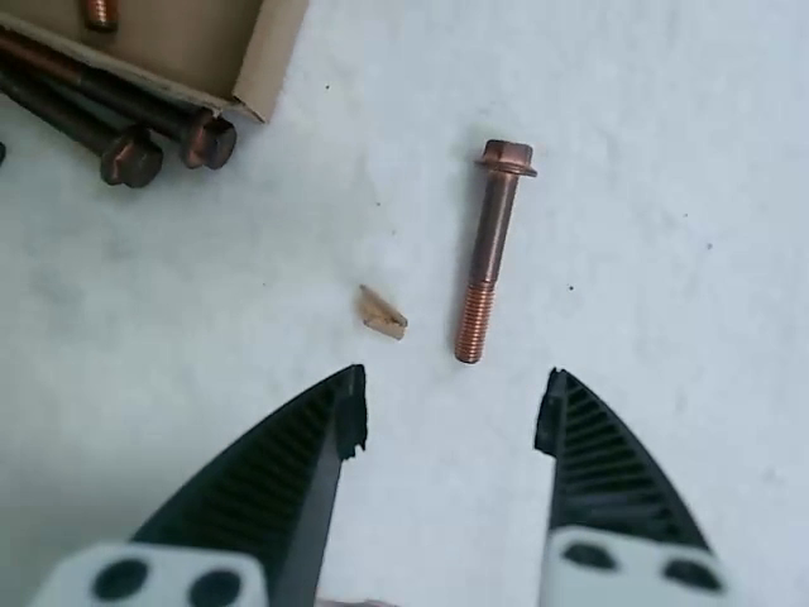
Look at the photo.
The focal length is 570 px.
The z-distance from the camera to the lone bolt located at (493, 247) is 7in.
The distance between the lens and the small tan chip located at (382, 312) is 8in.
